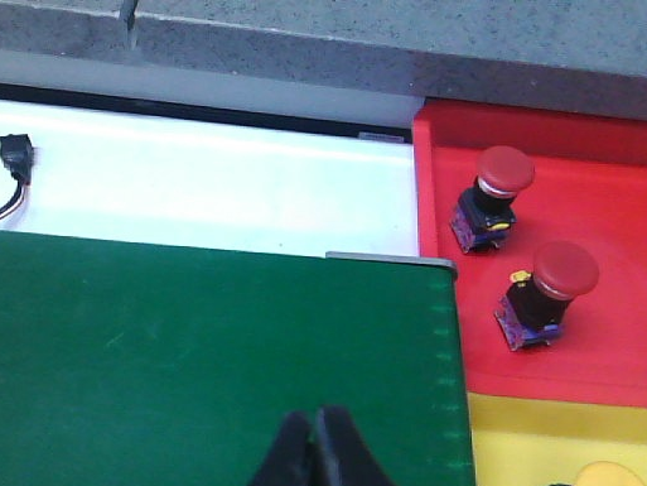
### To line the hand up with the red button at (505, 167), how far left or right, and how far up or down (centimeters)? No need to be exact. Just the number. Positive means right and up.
12, 0

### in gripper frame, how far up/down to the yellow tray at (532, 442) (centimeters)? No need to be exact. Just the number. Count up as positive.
-15

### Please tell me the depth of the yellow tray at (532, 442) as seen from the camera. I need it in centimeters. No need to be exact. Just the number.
38

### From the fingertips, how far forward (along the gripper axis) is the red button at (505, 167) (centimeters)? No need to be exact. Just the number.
31

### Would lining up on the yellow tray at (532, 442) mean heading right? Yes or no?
yes

